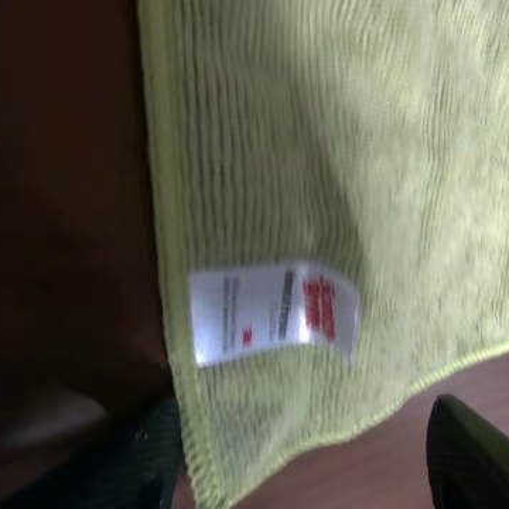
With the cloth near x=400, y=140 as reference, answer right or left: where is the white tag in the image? left
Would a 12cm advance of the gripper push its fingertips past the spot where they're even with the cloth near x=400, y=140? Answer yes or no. Yes.
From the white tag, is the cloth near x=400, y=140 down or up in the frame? up
